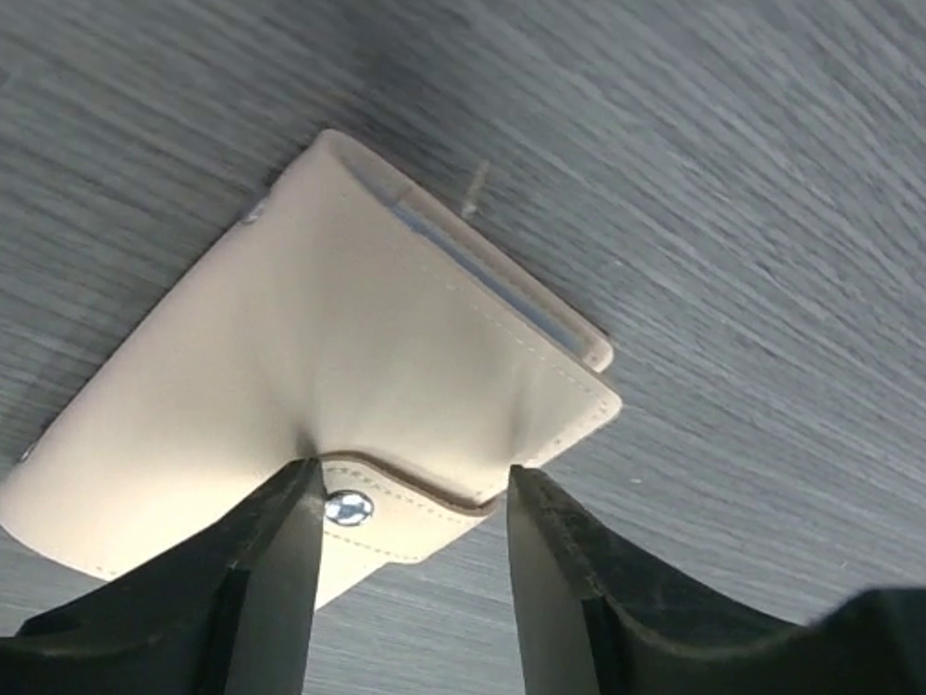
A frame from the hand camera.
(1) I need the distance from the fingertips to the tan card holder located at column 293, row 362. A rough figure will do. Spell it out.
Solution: Three centimetres
